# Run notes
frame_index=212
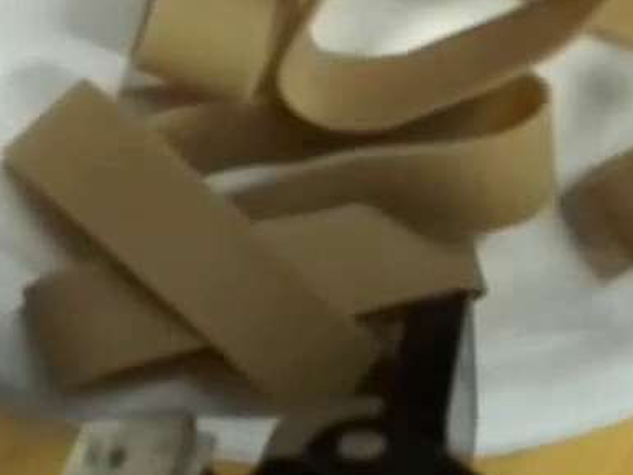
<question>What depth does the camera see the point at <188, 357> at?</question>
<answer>The point at <188, 357> sits about 165 millimetres away.</answer>
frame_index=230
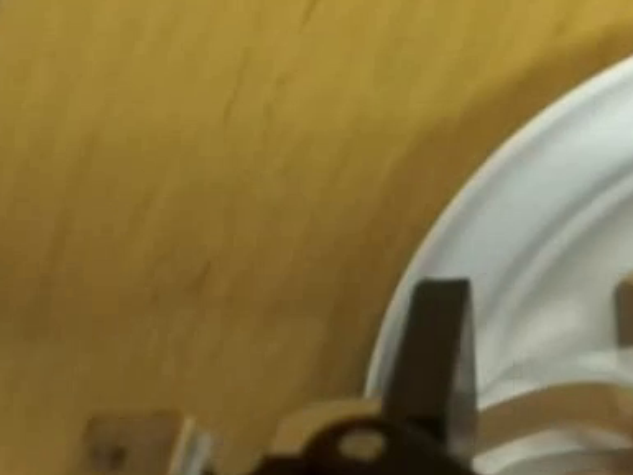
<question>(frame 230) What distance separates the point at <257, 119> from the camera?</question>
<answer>It's roughly 214 millimetres from the lens.</answer>
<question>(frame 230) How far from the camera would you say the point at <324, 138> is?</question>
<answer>Roughly 212 millimetres.</answer>
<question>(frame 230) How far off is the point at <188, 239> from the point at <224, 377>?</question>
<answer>Somewhere around 27 millimetres.</answer>
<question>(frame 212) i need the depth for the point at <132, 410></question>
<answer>170 millimetres.</answer>
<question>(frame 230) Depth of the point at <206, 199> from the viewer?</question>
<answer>That's 220 millimetres.</answer>
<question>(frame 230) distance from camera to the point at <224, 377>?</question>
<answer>It's roughly 232 millimetres from the lens.</answer>
